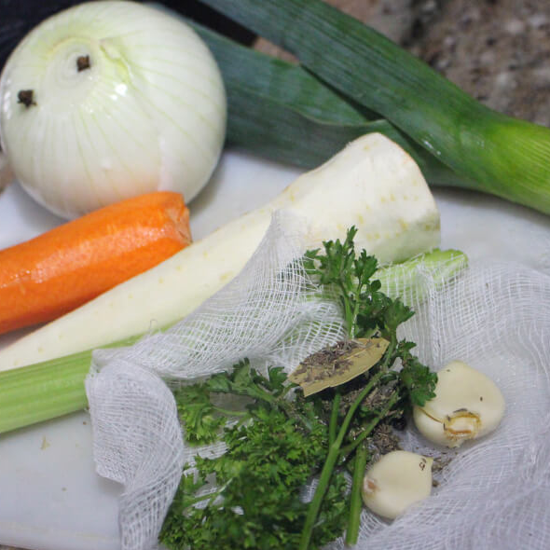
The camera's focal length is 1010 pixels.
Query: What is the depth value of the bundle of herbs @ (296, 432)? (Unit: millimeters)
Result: 320 mm
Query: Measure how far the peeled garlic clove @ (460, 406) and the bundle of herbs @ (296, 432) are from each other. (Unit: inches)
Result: 2.1 in
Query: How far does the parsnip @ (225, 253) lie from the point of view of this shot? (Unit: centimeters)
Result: 39.5 cm
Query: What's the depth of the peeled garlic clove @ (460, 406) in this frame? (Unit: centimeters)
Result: 32.8 cm
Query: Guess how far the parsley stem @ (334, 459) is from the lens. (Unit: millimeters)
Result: 309 mm
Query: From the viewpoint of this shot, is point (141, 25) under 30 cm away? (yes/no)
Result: No
